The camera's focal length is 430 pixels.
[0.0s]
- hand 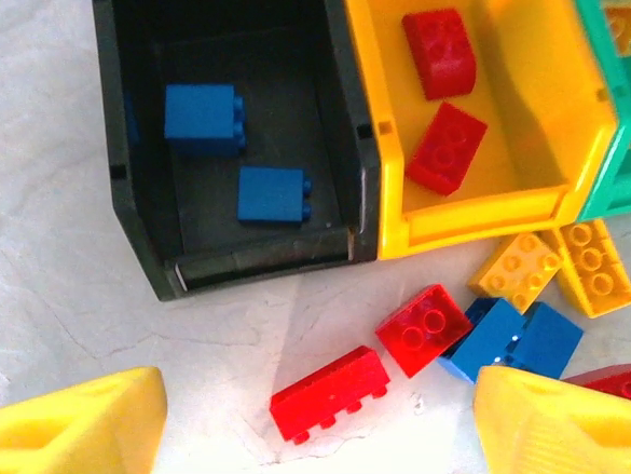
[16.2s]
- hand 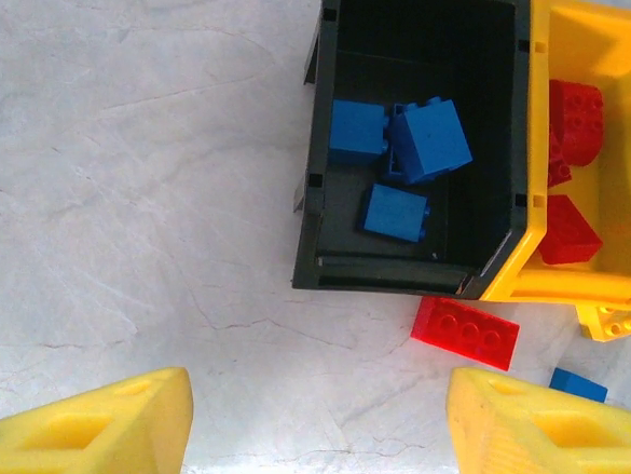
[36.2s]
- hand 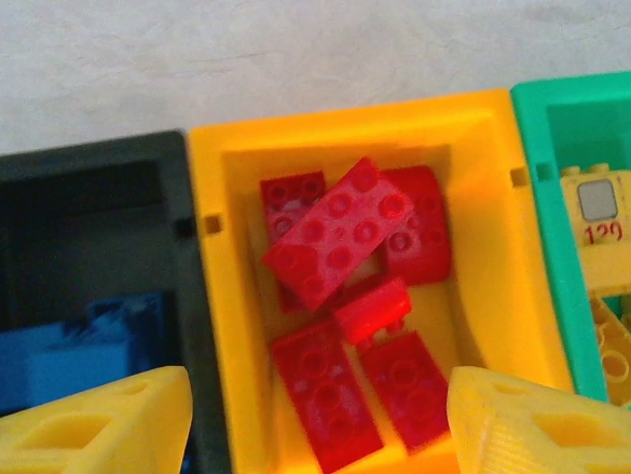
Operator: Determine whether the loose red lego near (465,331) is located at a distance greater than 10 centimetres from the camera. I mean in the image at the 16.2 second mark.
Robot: Yes.
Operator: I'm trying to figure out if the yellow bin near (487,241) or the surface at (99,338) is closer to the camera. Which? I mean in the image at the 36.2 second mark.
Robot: The surface at (99,338).
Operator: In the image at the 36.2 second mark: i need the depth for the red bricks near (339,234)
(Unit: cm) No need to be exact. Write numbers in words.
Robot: Eighteen centimetres.
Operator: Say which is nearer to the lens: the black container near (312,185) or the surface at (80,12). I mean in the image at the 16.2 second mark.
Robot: The black container near (312,185).
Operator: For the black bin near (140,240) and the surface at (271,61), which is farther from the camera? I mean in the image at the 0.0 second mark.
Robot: The surface at (271,61).
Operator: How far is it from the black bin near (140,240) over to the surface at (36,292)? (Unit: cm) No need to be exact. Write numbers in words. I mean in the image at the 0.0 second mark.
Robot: Ten centimetres.
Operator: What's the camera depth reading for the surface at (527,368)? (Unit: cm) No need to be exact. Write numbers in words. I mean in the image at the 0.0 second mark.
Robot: Twenty-five centimetres.
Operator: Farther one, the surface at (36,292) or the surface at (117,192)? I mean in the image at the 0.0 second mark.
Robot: The surface at (36,292).
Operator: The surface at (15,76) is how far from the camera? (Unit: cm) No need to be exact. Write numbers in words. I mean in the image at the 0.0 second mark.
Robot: Twenty-seven centimetres.
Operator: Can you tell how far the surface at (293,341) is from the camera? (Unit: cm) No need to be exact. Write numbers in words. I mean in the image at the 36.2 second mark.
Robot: Twenty centimetres.
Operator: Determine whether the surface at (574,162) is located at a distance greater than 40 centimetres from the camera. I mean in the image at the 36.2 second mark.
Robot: No.
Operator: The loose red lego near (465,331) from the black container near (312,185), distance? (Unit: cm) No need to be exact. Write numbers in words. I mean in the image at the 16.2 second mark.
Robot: Fifteen centimetres.
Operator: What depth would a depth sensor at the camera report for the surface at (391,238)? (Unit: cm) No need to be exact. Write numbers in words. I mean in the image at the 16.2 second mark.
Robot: Twenty-nine centimetres.
